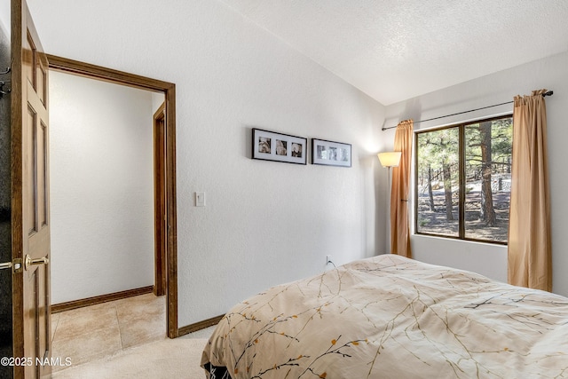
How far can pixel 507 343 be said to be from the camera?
3.32ft

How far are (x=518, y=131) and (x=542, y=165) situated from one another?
1.27 feet

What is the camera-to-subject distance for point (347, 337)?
1.04 metres

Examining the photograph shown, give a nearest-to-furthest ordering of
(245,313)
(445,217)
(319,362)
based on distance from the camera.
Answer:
(319,362)
(245,313)
(445,217)

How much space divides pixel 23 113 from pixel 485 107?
3797 mm

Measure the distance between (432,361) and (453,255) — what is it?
9.73 ft

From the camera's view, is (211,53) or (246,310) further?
(211,53)

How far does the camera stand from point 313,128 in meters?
3.35

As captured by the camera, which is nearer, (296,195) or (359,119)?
(296,195)

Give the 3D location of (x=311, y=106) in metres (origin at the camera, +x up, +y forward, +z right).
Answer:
(0.94, 3.33, 0.32)

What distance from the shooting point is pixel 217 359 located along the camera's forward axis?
1349 mm

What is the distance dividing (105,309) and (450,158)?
4.22 metres

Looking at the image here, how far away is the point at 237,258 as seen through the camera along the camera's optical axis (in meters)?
2.73

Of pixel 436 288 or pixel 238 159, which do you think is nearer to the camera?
pixel 436 288

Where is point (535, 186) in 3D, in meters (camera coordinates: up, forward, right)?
(0.03, 2.75, 2.37)

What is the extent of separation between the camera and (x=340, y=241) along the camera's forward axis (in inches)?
142

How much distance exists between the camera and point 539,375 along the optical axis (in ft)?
2.76

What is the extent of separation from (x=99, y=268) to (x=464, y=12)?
4.20 m

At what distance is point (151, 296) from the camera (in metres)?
3.42

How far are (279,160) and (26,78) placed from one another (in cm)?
208

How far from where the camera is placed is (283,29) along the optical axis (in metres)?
2.87

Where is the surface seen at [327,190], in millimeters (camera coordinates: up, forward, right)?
(-11, 3492, 515)

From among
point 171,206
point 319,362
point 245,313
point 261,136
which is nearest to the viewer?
point 319,362
